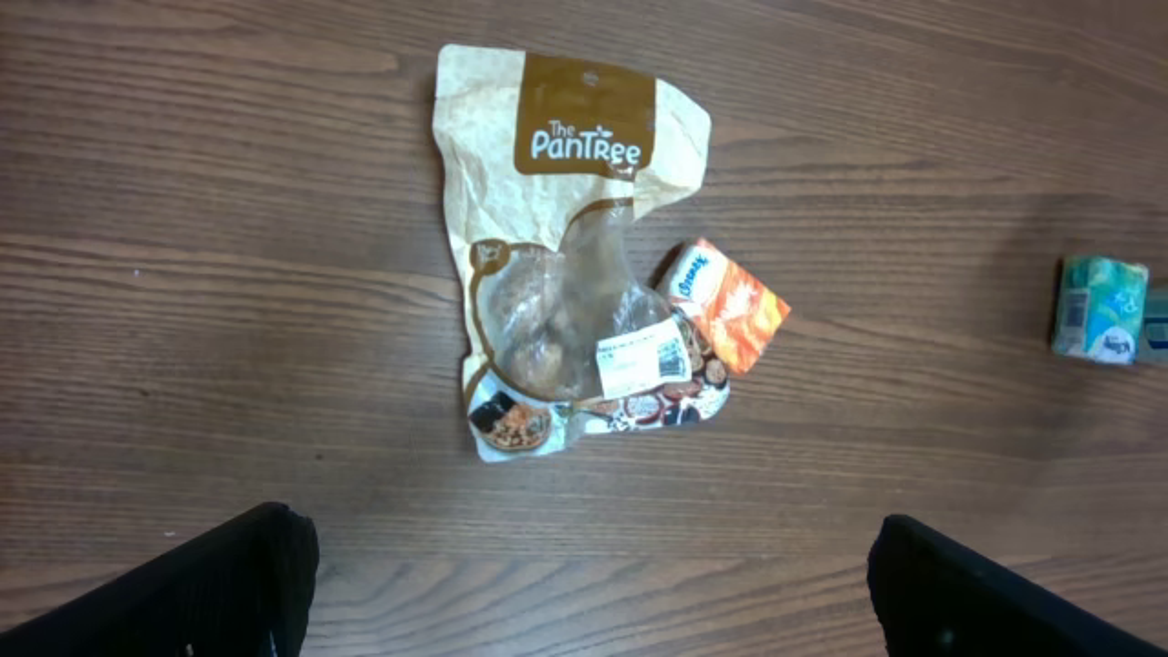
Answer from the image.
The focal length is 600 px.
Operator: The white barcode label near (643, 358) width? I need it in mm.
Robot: 31
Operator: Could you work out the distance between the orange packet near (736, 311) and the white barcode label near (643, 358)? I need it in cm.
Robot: 7.7
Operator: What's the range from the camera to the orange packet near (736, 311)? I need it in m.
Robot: 0.350
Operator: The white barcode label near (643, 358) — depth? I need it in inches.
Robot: 12.1
